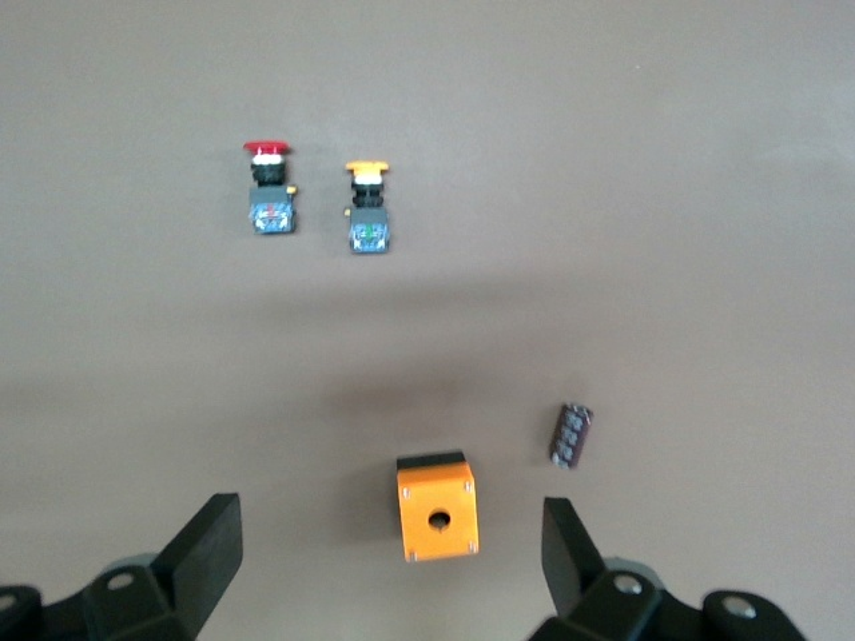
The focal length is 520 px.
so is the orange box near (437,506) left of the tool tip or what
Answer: nope
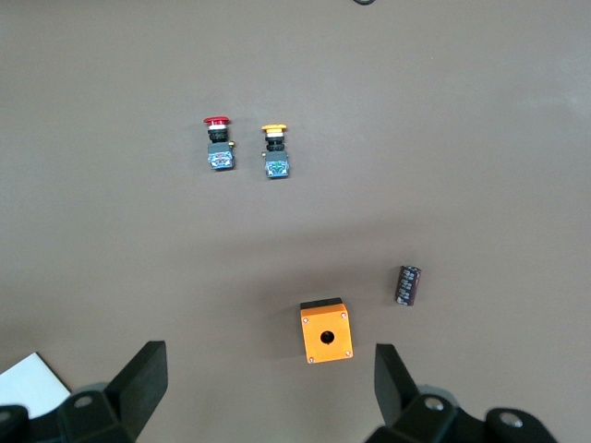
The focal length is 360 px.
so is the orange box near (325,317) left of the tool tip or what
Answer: nope
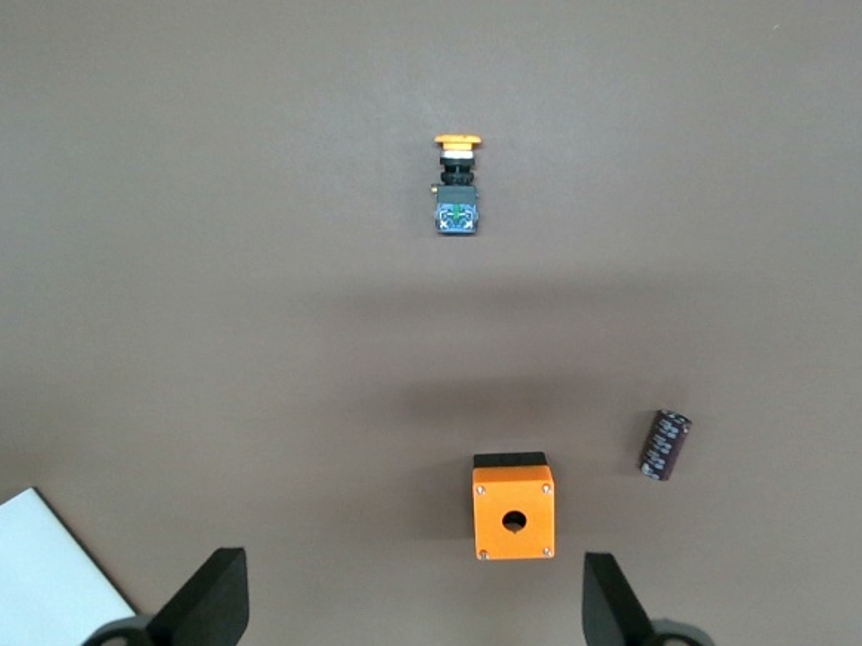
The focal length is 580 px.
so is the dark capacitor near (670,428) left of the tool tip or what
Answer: nope
